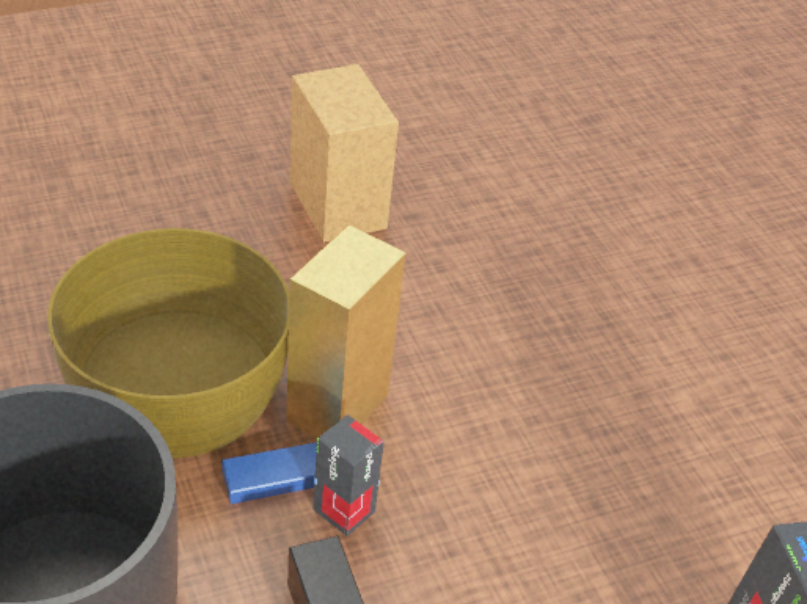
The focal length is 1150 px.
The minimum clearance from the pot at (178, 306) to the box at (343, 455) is 4.7 centimeters.
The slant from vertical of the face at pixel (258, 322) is 16 deg.
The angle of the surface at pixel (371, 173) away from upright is 0 deg.
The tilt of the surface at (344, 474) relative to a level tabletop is 90 deg.
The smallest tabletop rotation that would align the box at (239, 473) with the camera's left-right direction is 18 deg.
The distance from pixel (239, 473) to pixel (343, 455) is 7.2 centimeters.
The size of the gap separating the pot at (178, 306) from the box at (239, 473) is 0.9 centimeters.
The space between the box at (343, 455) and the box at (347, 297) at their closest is 2.3 centimeters.
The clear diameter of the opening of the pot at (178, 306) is 11.8 centimeters.
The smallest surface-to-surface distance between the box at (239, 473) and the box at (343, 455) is 0.4 centimeters.
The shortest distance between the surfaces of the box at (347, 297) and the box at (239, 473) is 0.6 centimeters.
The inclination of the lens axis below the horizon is 44 deg.
